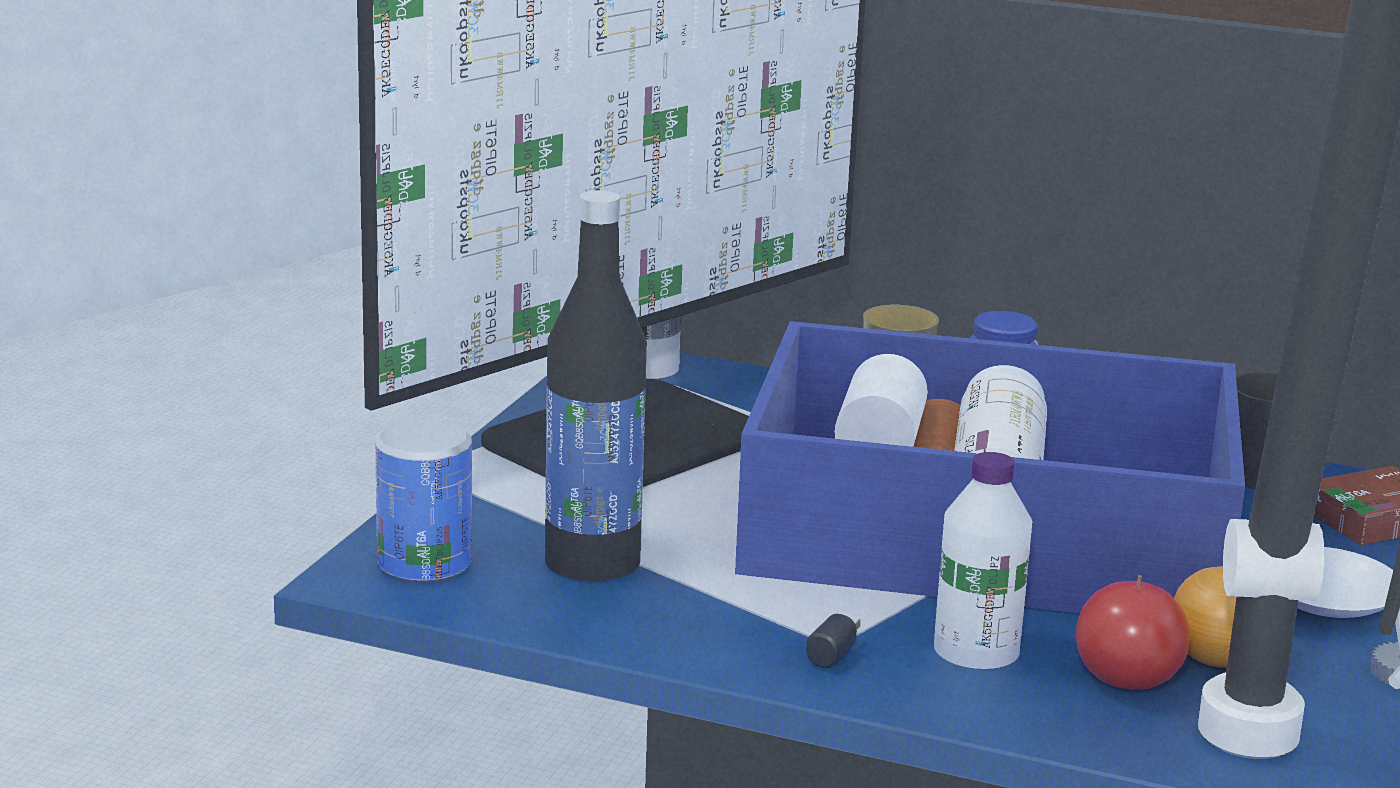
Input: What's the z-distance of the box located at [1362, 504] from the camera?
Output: about 1.96 m
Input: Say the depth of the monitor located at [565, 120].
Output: about 1.92 m
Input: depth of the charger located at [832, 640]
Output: about 1.70 m
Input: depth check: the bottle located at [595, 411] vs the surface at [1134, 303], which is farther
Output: the surface at [1134, 303]
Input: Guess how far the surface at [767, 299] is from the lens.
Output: about 2.49 m
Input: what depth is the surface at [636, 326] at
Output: about 1.78 m
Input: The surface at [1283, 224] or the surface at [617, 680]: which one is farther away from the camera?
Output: the surface at [1283, 224]
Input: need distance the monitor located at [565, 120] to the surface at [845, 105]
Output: about 0.35 m
